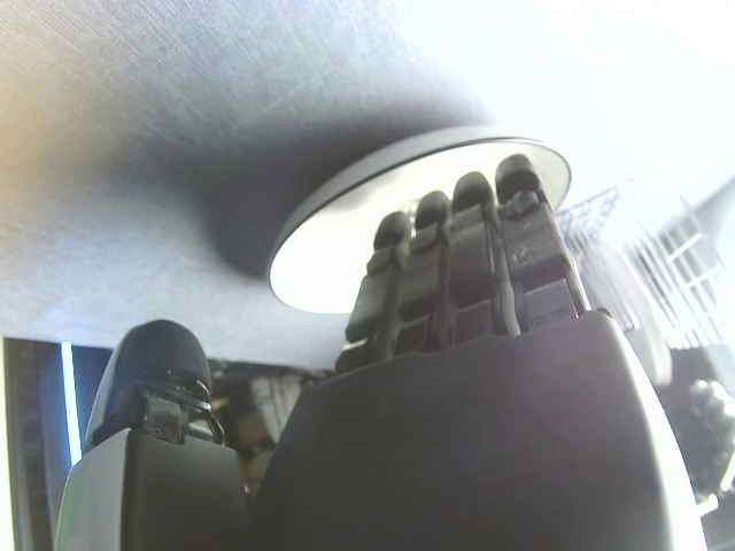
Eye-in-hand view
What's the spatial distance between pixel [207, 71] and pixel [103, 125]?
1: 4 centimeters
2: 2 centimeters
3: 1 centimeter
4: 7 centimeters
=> 1: 4 centimeters
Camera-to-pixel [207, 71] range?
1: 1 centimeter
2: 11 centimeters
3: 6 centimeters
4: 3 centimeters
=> 2: 11 centimeters
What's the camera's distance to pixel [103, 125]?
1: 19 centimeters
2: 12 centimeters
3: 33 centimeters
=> 2: 12 centimeters
